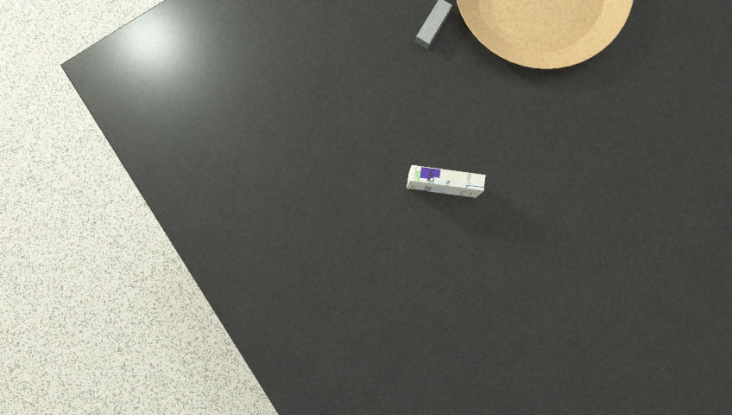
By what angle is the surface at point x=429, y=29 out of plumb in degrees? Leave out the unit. 90
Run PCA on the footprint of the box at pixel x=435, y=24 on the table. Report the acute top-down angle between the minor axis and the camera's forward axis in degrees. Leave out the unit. 59
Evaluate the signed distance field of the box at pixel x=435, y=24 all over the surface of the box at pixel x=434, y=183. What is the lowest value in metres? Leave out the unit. 0.180
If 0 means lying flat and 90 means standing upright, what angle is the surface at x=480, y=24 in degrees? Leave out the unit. 41
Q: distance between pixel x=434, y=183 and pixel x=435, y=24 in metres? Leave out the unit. 0.235
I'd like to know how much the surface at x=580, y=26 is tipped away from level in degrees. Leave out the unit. 0
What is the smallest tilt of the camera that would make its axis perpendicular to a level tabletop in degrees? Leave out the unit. 6
